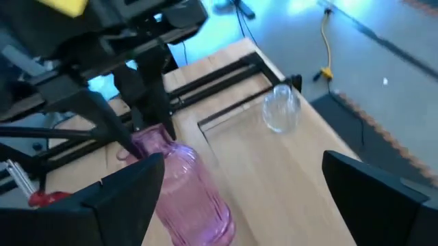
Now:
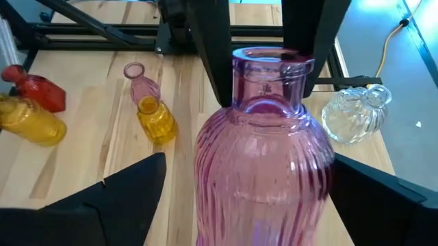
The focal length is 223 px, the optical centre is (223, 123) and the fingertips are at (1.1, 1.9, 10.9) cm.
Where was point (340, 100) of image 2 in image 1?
[264, 106]
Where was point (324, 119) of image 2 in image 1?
[267, 122]
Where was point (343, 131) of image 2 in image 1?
[282, 123]
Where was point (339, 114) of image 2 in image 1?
[271, 114]
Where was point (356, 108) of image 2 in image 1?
[276, 106]
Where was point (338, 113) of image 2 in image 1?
[271, 113]
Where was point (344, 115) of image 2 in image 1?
[275, 114]
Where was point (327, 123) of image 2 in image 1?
[270, 124]
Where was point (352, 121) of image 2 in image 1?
[281, 114]
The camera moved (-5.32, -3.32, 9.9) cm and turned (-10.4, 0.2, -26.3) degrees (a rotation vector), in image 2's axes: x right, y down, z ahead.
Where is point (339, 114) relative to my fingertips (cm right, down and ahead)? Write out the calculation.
Match in image 1: (271, 114)
Lens distortion: small
Corrected for the turn = (271, 114) rotated by (10.4, -0.2, 26.3) degrees = (279, 97)
Parallax in x = 279 − 339 = -60 px
Pixels from centre = 279 − 223 = 56 px
Depth = (focal length × move right − pixels from centre × move ahead) / parallax = (223 × (-5.32) − 56 × 9.9) / (-60) = (-1186.36 − 554.4) / (-60) = -1740.76 / (-60) = 29.0 cm
Right of the camera = (x − centre x) × depth / focal length = (339 − 223) × 29.0 / 223 = 15.1 cm
Down from the camera = (y − centre y) × depth / focal length = (114 − 123) × 29.0 / 223 = -1.2 cm
Offset = (right, down, depth) − fingertips = (15.1, -1.2, 29.0) − (1.1, 1.9, 10.9) = (14.0, -3.1, 18.1) cm
Between the fingers? no
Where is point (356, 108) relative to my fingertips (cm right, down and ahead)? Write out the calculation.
Match in image 1: (276, 106)
Lens distortion: small
Corrected for the turn = (276, 106) rotated by (10.4, -0.2, 26.3) degrees = (288, 92)
Parallax in x = 288 − 356 = -68 px
Pixels from centre = 288 − 223 = 65 px
Depth = (focal length × move right − pixels from centre × move ahead) / parallax = (223 × (-5.32) − 65 × 9.9) / (-68) = (-1186.36 − 643.5) / (-68) = -1829.86 / (-68) = 26.9 cm
Right of the camera ≈ 16.2 cm
Down from the camera ≈ -1.9 cm
Offset = (right, down, depth) − fingertips = (16.2, -1.9, 26.9) − (1.1, 1.9, 10.9) = (15.1, -3.8, 16.0) cm
Between the fingers? no
